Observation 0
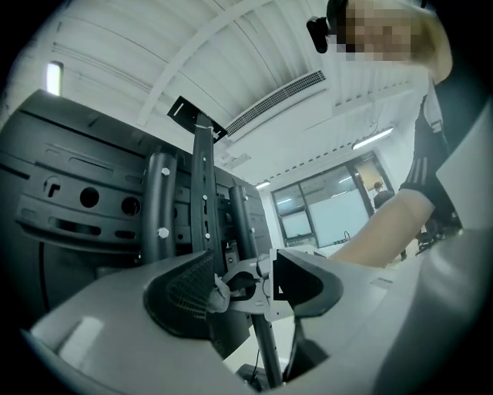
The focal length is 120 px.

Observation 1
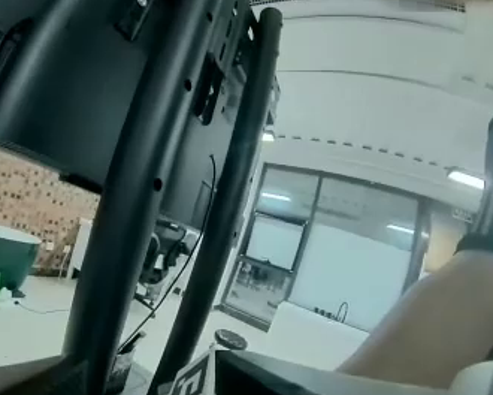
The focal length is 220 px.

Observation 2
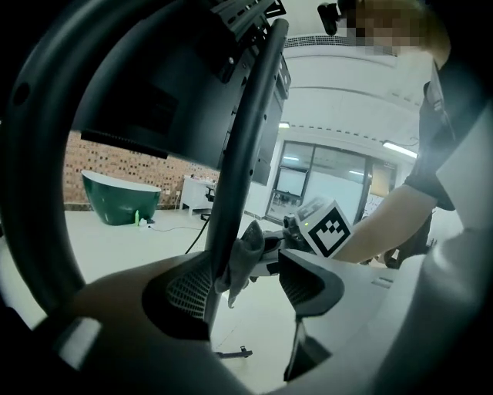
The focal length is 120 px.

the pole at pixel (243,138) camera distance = 5.1 inches.
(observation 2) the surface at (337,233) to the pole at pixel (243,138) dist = 6.6 inches.
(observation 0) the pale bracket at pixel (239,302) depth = 6.0 inches.
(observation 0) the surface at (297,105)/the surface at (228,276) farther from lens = The surface at (297,105).
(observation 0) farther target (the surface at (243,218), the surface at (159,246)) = The surface at (243,218).
